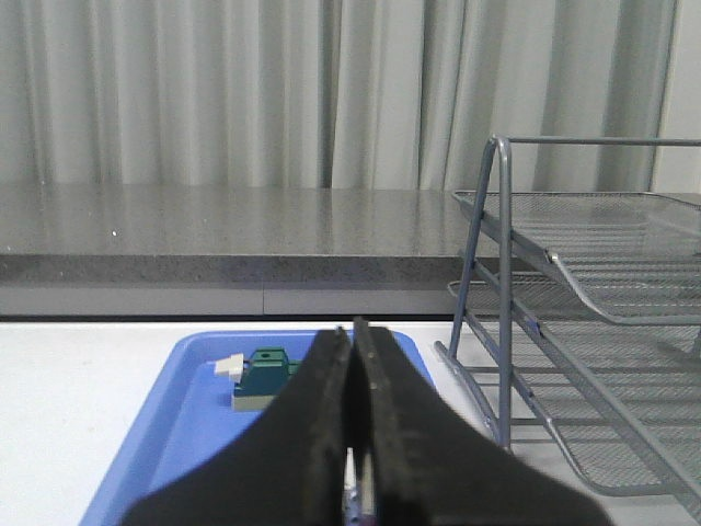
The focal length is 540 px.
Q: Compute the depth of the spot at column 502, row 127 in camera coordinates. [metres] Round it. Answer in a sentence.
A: In camera coordinates, the spot at column 502, row 127 has a depth of 1.30 m.
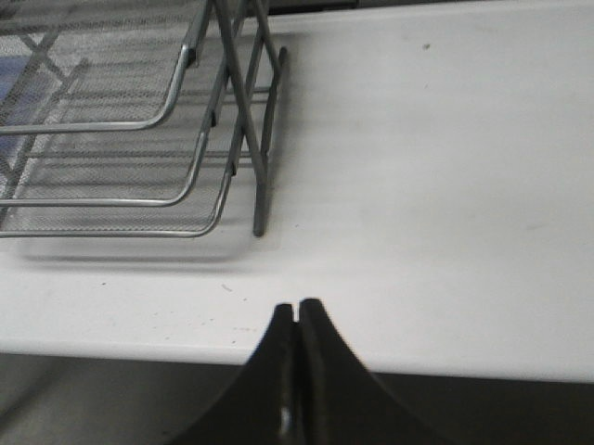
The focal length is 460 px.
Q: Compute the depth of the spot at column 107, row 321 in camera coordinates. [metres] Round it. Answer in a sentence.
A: In camera coordinates, the spot at column 107, row 321 has a depth of 0.40 m.
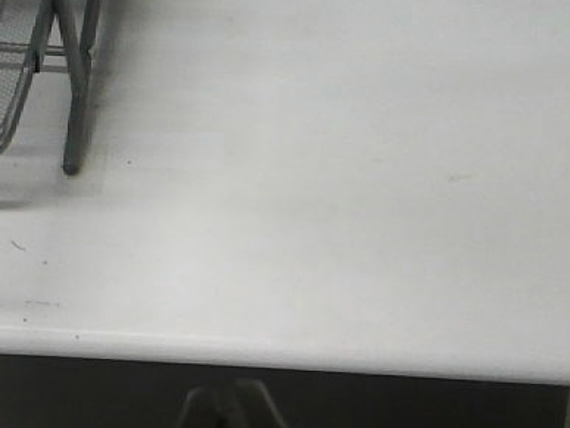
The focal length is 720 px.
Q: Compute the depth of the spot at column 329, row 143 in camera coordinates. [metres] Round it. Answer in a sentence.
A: In camera coordinates, the spot at column 329, row 143 has a depth of 0.48 m.
